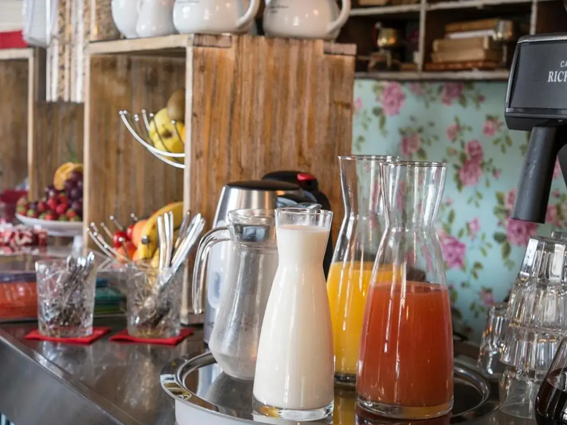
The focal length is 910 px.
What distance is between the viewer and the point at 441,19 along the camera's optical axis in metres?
2.39

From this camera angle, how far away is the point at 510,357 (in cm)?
106

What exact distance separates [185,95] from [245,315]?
0.70 meters

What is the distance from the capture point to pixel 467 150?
2.56 metres

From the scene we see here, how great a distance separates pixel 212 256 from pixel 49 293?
0.26 metres

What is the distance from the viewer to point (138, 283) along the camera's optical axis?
1.38 meters

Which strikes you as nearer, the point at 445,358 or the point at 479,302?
the point at 445,358

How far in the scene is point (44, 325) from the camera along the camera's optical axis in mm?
1385

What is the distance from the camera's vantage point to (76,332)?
4.56ft

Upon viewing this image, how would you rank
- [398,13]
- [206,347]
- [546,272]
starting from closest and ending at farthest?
[546,272] → [206,347] → [398,13]

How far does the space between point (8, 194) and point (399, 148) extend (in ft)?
3.86

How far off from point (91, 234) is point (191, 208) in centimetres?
31

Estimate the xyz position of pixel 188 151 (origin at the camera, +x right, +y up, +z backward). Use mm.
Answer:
(-155, 100, -1485)

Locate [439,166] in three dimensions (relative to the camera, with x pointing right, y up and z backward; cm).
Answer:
(15, 5, -89)

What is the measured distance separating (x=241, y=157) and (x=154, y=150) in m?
0.31

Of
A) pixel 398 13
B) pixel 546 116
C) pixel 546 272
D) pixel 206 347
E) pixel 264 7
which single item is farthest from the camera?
pixel 398 13

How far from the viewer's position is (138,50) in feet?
5.54

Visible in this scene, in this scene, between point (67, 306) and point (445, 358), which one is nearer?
point (445, 358)

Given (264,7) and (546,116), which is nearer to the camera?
(546,116)

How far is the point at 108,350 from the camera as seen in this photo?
134 centimetres

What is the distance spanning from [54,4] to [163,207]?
2.16 ft

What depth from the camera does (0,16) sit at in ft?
9.65

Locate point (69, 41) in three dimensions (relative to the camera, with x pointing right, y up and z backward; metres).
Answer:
(-0.50, 0.40, -2.15)
